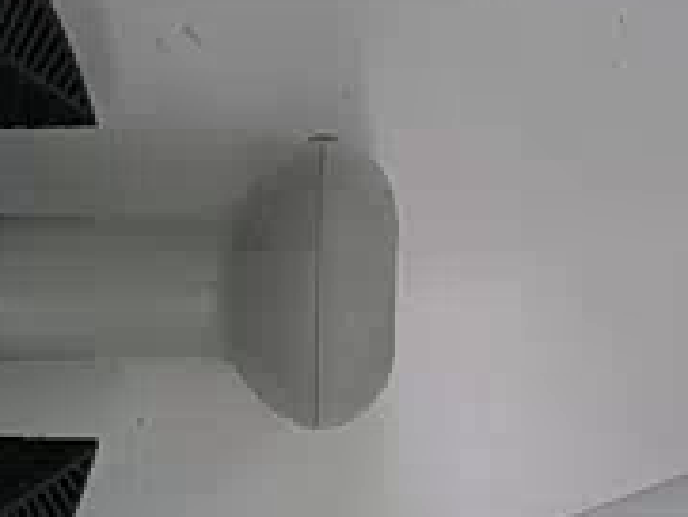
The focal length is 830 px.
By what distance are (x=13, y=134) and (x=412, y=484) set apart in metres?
0.16

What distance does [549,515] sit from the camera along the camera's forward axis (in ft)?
0.97

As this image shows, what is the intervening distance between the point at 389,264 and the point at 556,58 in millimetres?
144

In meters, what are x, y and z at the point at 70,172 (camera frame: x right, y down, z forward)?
(-0.069, -0.022, 0.211)

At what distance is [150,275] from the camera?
0.17 metres

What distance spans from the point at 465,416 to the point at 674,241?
0.12 m

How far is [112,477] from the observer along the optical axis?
22.2 centimetres

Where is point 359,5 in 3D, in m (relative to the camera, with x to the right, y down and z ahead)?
(0.005, -0.075, 0.247)

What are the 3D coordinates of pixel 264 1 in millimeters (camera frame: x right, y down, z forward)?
(-22, -72, 233)

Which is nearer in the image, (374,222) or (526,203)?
(374,222)

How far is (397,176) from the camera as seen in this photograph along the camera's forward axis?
256mm

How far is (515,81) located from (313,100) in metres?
0.08

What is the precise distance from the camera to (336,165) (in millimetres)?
173

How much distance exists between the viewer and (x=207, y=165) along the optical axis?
0.747ft

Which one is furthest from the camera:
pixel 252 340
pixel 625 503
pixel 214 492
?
pixel 625 503

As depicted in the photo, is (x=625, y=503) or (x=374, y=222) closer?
(x=374, y=222)

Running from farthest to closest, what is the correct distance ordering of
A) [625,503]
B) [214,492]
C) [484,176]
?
[625,503] > [484,176] > [214,492]

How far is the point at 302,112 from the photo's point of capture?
241 millimetres

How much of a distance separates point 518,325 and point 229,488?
0.11 meters

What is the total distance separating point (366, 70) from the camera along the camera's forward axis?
0.820ft

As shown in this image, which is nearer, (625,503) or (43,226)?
(43,226)

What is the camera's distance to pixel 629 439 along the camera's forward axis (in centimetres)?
31.3

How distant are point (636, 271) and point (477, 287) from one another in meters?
0.08
